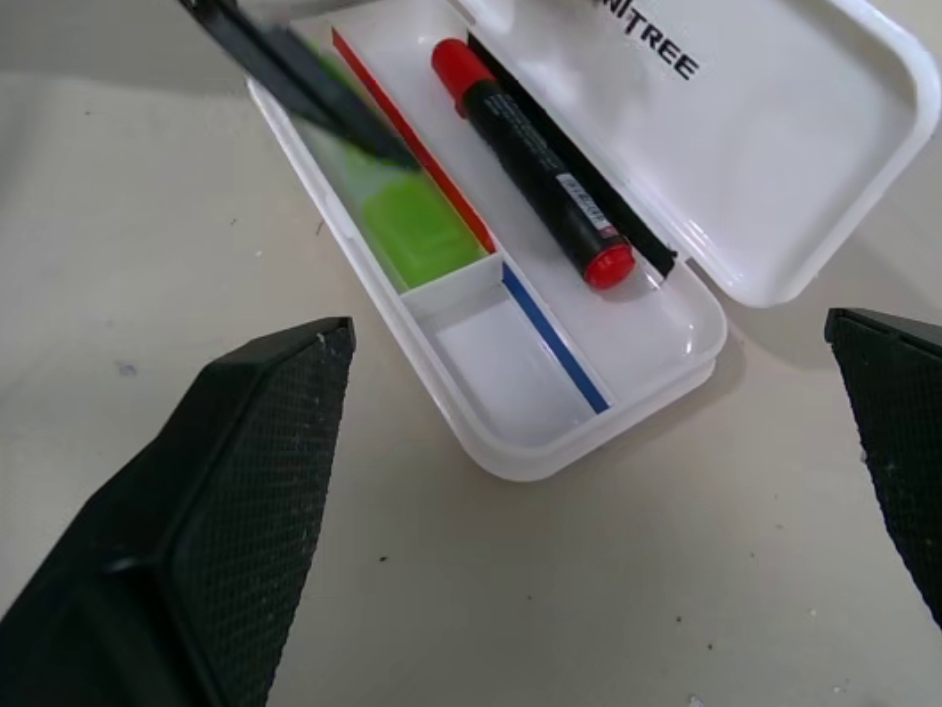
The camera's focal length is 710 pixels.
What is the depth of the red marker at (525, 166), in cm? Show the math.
True size: about 1.6 cm
Edge pixels: (512, 177), (550, 148)
Apparent size = sqrt((550 - 512)^2 + (177 - 148)^2) = 48 px
Distance = focal length * true size / apparent size = 710 * 1.6 / 48 = 23.7 cm
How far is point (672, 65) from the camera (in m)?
0.216
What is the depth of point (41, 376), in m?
0.194
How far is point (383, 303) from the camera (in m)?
0.214
